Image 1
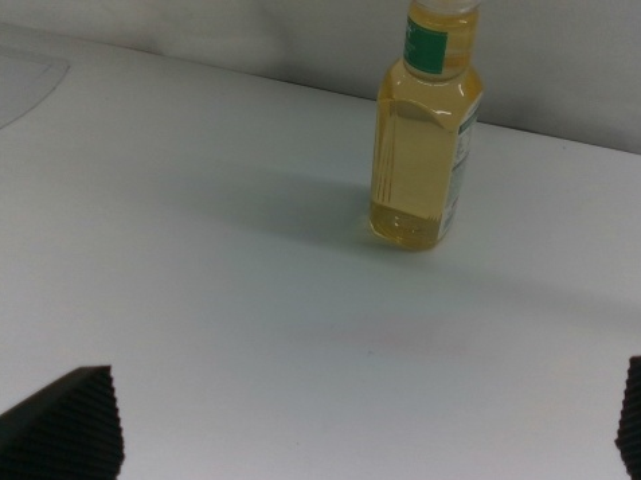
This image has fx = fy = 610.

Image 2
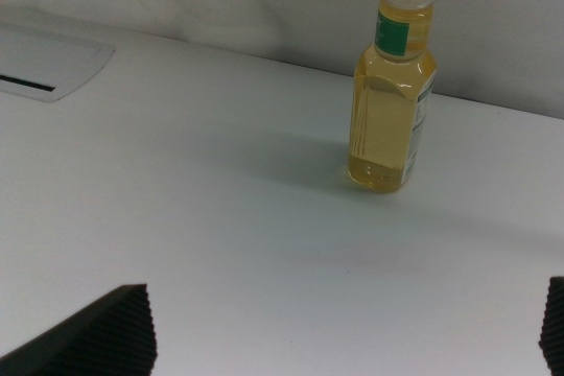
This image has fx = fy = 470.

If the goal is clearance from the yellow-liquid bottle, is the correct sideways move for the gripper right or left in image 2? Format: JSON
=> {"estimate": "left"}
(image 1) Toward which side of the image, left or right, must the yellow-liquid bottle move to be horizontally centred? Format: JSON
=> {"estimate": "left"}
